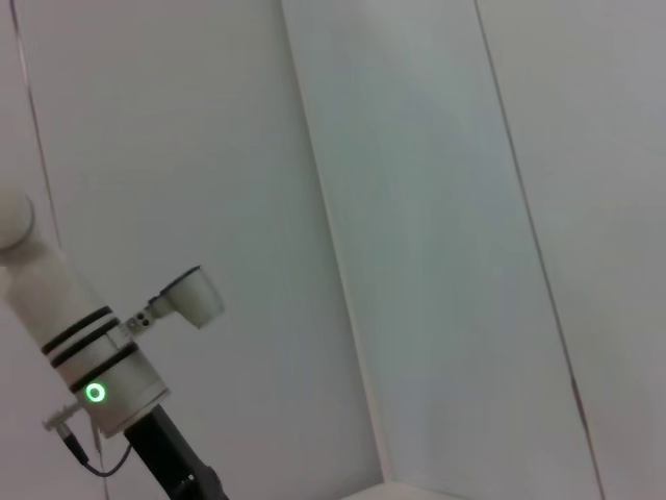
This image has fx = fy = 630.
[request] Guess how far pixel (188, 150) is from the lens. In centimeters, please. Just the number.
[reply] 94.4
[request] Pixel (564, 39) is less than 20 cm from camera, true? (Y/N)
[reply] N
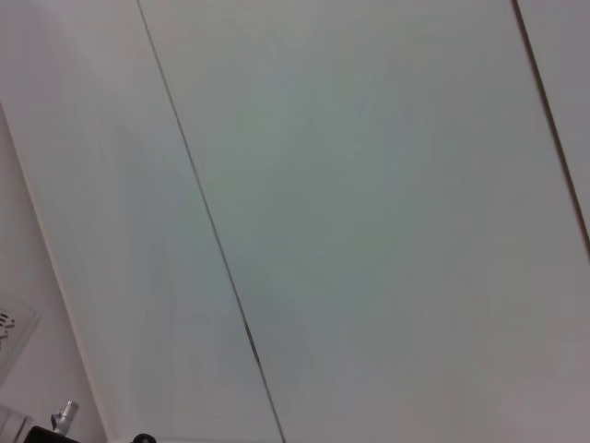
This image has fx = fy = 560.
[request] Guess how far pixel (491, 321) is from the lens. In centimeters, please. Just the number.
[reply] 49.5
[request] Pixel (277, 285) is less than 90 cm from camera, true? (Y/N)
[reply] Y
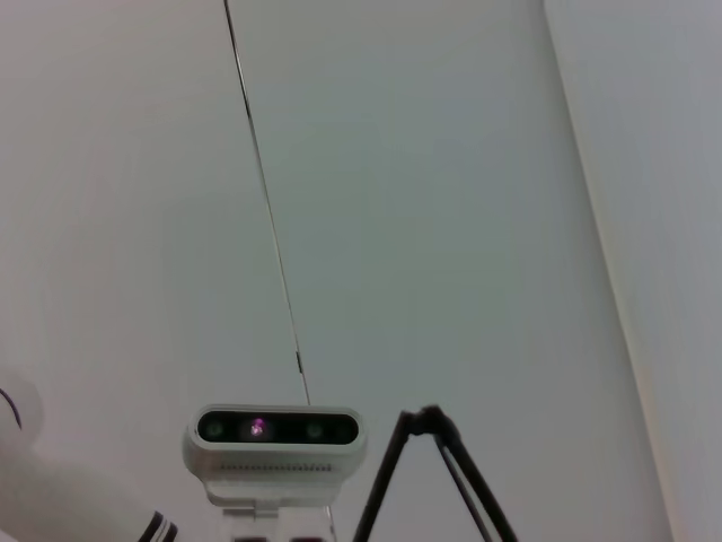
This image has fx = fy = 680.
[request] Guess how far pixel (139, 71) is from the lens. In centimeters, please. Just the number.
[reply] 80.5
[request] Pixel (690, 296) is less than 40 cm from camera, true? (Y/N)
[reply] N
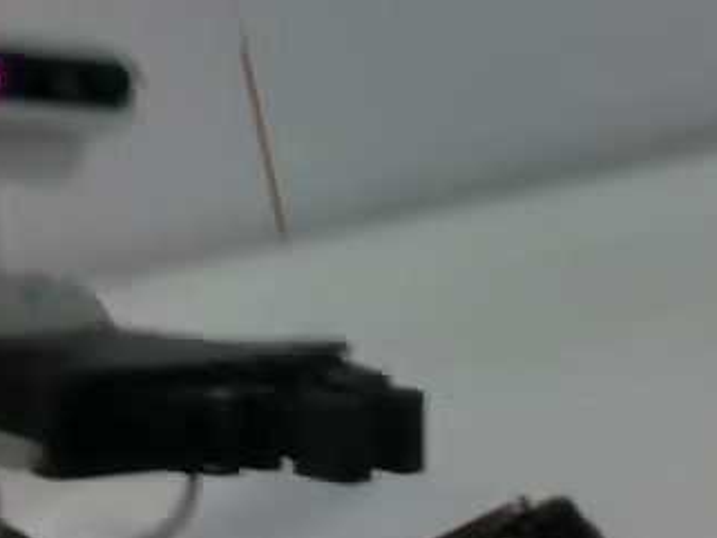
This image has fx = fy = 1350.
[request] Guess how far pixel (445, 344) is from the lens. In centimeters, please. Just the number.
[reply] 68.1
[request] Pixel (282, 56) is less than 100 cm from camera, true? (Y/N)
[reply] Y
